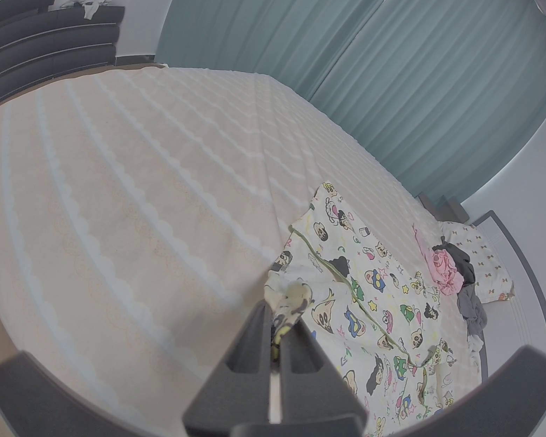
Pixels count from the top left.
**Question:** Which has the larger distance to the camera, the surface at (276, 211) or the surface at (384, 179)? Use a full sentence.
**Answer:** Comparing how far the surface at (276, 211) and the surface at (384, 179) are from the camera, the farther is the surface at (384, 179).

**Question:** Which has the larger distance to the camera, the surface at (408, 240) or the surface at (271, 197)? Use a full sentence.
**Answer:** Comparing how far the surface at (408, 240) and the surface at (271, 197) are from the camera, the farther is the surface at (408, 240).

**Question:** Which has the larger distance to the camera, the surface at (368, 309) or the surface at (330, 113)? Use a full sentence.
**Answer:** Comparing how far the surface at (368, 309) and the surface at (330, 113) are from the camera, the farther is the surface at (330, 113).

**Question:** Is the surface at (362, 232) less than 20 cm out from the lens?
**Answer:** No.

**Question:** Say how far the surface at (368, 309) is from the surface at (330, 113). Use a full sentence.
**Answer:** The surface at (330, 113) lies at a distance from the surface at (368, 309) of about 137.4 cm.

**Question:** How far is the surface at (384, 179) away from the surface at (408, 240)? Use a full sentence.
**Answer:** distance from the surface at (384, 179) to the surface at (408, 240) is roughly 44.3 cm

